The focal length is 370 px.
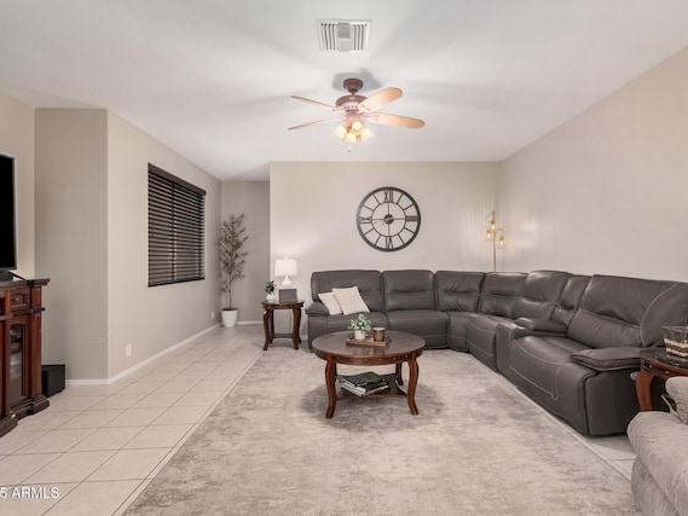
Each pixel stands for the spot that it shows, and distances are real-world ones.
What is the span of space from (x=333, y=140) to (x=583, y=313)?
3296 mm

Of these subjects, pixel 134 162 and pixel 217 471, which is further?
pixel 134 162

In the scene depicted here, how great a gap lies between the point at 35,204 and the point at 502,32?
4167 mm

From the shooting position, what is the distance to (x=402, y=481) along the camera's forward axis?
193 centimetres

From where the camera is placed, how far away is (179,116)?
3803mm

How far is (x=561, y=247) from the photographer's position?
4.03 metres

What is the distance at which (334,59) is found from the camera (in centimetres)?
268

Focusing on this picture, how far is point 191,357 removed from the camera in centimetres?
455

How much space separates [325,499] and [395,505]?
0.34m

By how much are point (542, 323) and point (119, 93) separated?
421cm

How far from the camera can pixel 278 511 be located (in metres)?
1.73

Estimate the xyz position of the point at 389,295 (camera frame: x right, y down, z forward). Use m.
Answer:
(0.65, 0.52, 5.19)

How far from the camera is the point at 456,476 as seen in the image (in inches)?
77.1

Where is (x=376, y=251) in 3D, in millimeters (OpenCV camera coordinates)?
(512, -95, 5705)

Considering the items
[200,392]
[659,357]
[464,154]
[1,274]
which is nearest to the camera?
[659,357]

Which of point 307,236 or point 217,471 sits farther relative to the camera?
point 307,236

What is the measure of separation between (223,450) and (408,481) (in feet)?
3.73

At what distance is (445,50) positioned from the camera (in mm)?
2534

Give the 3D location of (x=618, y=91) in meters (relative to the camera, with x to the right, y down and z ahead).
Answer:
(2.36, -1.44, 3.10)

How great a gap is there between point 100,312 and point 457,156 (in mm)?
4759

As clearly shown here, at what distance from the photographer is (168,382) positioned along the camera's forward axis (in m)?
3.64

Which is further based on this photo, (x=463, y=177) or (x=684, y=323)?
(x=463, y=177)

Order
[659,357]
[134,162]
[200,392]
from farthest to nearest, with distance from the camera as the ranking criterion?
[134,162] → [200,392] → [659,357]
